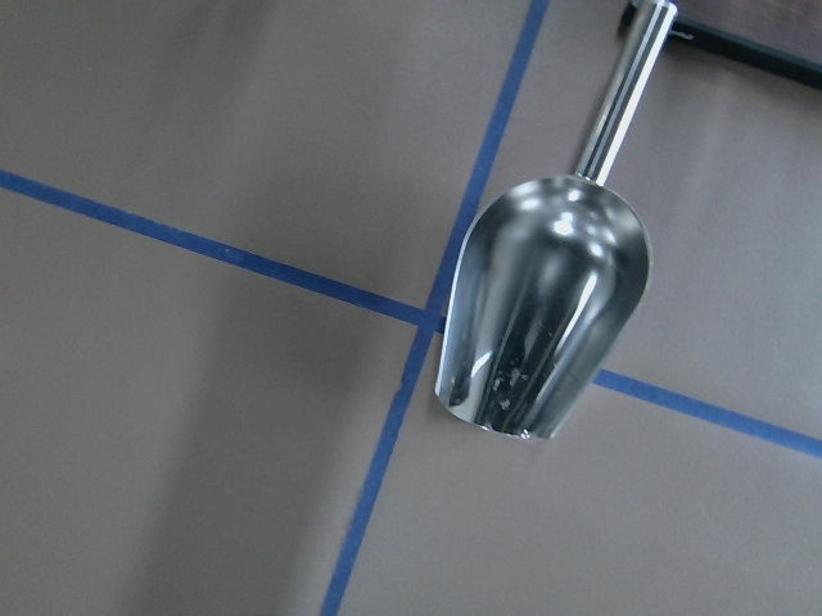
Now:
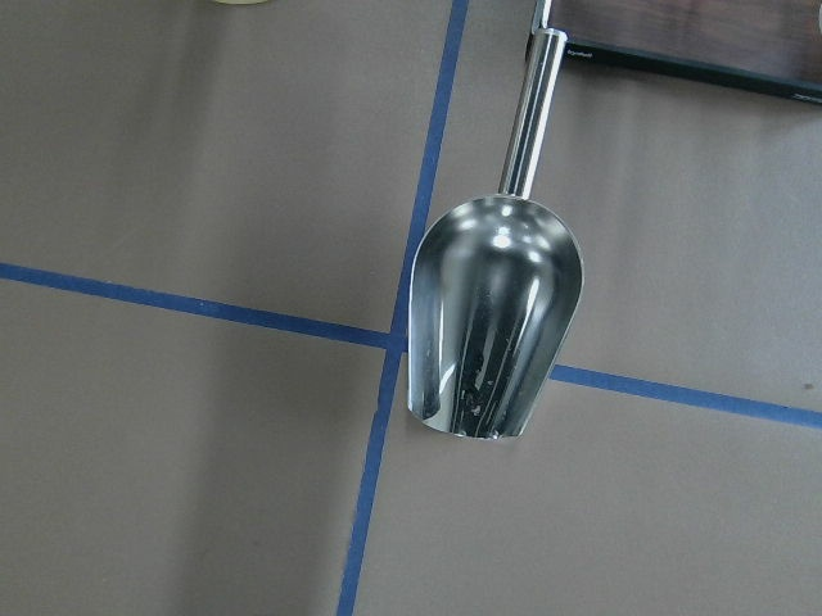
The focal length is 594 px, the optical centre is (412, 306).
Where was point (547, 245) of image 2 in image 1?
[613, 239]
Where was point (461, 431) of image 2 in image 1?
[487, 424]
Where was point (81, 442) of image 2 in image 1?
[81, 377]
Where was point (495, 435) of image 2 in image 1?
[523, 433]
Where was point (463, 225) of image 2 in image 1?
[524, 204]
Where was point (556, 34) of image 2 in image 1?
[666, 5]
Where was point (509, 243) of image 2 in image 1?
[570, 231]
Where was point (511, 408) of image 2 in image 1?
[545, 408]
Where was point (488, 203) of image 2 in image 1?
[557, 184]
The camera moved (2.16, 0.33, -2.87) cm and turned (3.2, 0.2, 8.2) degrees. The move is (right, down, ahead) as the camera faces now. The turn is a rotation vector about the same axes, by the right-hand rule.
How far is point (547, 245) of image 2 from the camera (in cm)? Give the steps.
Match in image 1: (613, 239)
Lens distortion: small
Without the rotation = (613, 239) rotated by (-3.2, -0.2, -8.2) degrees = (600, 245)
Disparity in x = 600 - 547 = 53 px
Pixels from centre = 600 - 412 = 188 px
Depth = (focal length * move right - pixels from centre * move ahead) / disparity = (594 * 2.16 - 188 * (-2.87)) / 53 = (1283.04 - (-539.56)) / 53 = 1822.6 / 53 = 34.4 cm
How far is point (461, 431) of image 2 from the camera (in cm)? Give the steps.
Match in image 1: (487, 424)
Lens distortion: small
Without the rotation = (487, 424) rotated by (-3.2, -0.2, -8.2) degrees = (504, 447)
Disparity in x = 504 - 461 = 43 px
Pixels from centre = 504 - 412 = 92 px
Depth = (focal length * move right - pixels from centre * move ahead) / disparity = (594 * 2.16 - 92 * (-2.87)) / 43 = (1283.04 - (-264.04)) / 43 = 1547.08 / 43 = 36.0 cm
